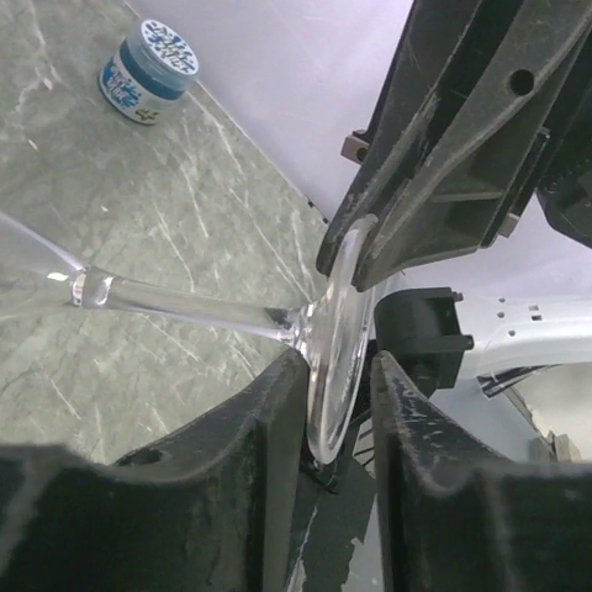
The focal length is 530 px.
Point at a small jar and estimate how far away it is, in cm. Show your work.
Position in the image: (147, 74)
Edges: (118, 109), (179, 36)
Span in pixels = sqrt((179 - 118)^2 + (109 - 36)^2) = 95 px
Physical span: about 8.7 cm
Distance = focal length * physical span / span in pixels = 530 * 8.7 / 95 = 48.5 cm
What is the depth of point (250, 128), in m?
0.69
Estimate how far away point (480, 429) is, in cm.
73.1
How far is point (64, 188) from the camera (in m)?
0.40
